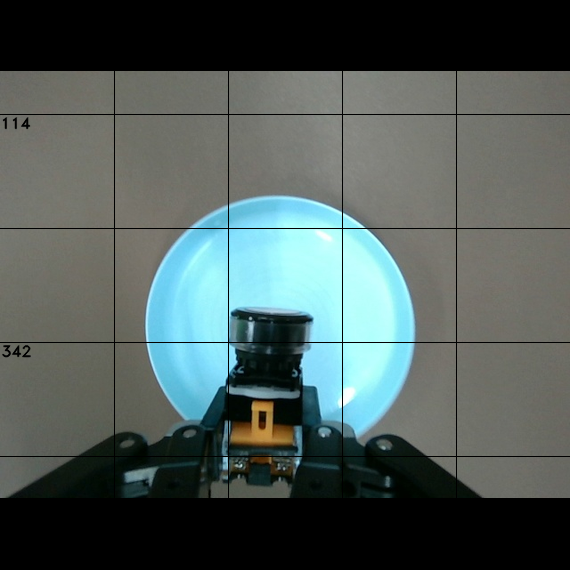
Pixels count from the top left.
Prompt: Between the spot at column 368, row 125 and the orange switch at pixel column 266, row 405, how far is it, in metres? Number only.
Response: 0.202

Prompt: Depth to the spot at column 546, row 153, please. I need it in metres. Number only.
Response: 0.236

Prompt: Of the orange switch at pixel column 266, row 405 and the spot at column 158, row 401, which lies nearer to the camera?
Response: orange switch at pixel column 266, row 405

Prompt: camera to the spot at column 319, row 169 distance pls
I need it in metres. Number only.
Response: 0.242

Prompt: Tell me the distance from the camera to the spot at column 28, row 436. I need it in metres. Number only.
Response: 0.276

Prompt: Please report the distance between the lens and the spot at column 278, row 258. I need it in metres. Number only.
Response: 0.248

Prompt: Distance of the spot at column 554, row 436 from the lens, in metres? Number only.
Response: 0.261

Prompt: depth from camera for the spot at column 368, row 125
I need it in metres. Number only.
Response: 0.238

